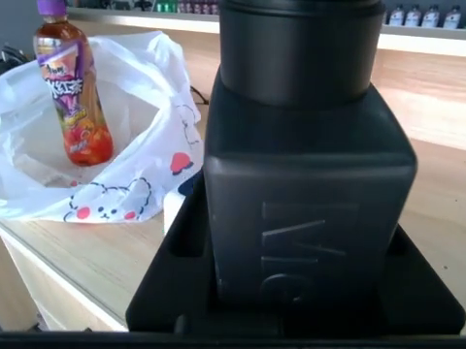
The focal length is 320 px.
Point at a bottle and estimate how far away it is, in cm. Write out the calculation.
Pixel: (62, 47)
Opposite edges: (50, 87), (95, 73)
Size in pixels = sqrt((95 - 50)**2 + (87 - 73)**2) = 47 px
Actual size ~ 5.7 cm
Depth = focal length * actual size / size in pixels = 320 * 5.7 / 47 = 38.8 cm
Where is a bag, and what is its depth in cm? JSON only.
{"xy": [15, 179], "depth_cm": 33.7}
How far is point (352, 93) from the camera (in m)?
0.062
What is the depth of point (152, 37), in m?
0.486
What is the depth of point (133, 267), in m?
0.296
